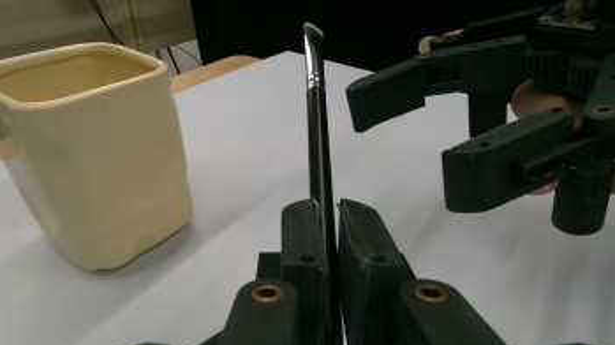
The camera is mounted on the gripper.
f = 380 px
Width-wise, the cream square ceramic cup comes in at 98 mm.
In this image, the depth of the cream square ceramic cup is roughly 167 mm.
